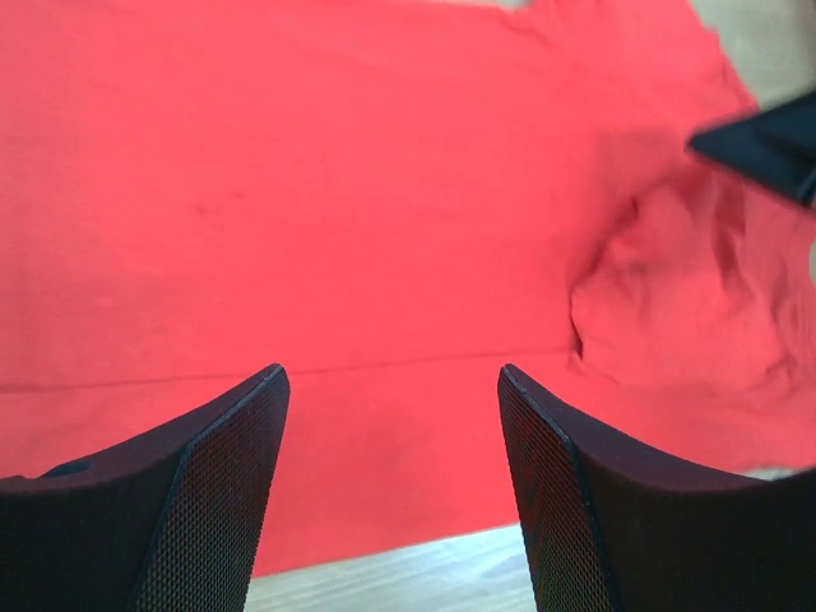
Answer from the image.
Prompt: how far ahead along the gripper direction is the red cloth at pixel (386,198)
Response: 18 centimetres.

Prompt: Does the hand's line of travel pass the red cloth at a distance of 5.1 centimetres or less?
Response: No.

